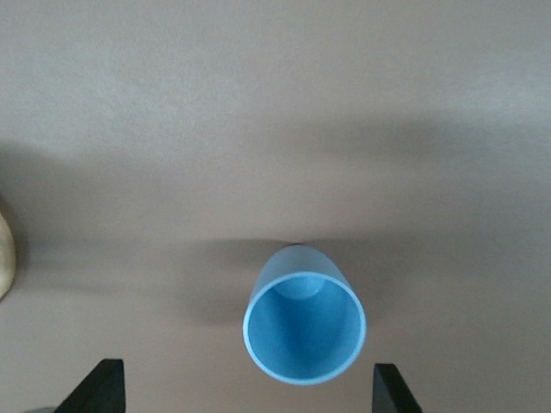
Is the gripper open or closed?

The gripper is open, with a gap between its two fingers.

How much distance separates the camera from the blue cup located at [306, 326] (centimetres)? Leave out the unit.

33.1

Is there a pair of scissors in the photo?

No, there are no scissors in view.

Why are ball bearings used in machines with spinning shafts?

They reduce friction so that the shaft can turn smoothly.

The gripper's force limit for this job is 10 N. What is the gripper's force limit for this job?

10 N

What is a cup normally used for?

Holding drinks

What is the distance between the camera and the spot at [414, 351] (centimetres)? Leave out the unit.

37.9

